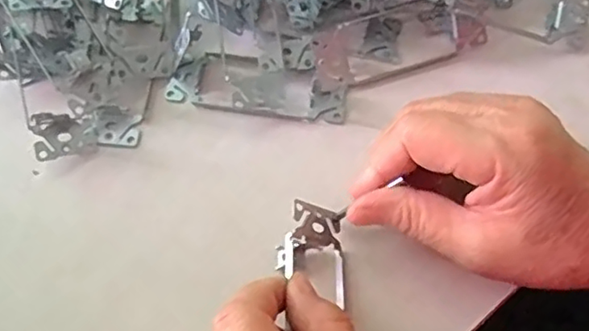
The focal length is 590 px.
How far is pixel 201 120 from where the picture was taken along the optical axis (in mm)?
343

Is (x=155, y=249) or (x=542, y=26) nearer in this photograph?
(x=155, y=249)

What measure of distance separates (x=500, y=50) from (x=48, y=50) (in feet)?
0.878

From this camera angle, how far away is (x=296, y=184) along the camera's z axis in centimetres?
33.1

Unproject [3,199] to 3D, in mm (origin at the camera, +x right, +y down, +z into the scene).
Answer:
(-160, 19, 321)

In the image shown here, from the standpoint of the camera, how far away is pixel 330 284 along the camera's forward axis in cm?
30.5

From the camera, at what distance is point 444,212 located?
0.279 meters

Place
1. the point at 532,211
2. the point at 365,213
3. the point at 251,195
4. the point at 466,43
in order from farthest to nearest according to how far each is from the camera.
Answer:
the point at 466,43, the point at 251,195, the point at 365,213, the point at 532,211

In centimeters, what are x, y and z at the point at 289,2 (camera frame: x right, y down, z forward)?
(-0.3, -10.1, 37.2)

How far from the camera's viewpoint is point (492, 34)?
0.363 m

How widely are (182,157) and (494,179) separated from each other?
6.60 inches

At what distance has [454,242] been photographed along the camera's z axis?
0.906 feet

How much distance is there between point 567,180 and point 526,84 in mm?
116

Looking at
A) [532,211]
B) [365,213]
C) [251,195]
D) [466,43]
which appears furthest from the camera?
[466,43]

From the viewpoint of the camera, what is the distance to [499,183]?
256mm

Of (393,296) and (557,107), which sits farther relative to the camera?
(557,107)

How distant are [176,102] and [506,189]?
19.1 centimetres

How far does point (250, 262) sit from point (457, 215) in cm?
10.8

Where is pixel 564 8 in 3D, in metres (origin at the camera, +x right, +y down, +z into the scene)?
(0.161, -0.094, 0.363)

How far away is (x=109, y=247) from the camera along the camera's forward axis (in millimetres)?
311

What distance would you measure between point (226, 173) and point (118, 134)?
6.8 cm

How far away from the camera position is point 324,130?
34.3cm

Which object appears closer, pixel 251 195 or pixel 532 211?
pixel 532 211
